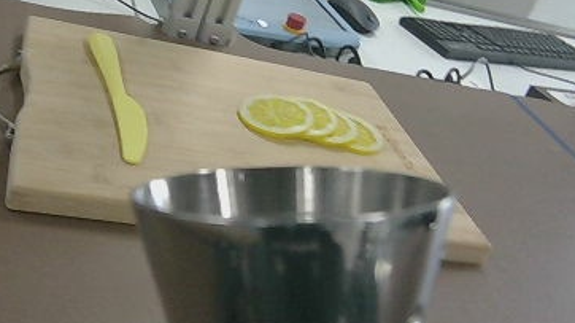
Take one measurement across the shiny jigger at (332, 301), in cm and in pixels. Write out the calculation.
Physical span ≈ 4.4 cm
Opposite edges: (162, 301), (426, 301)
Apparent span = 426 - 162 = 264 px
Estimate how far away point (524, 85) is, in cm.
125.9
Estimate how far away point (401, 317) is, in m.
0.118
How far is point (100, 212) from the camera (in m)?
0.431
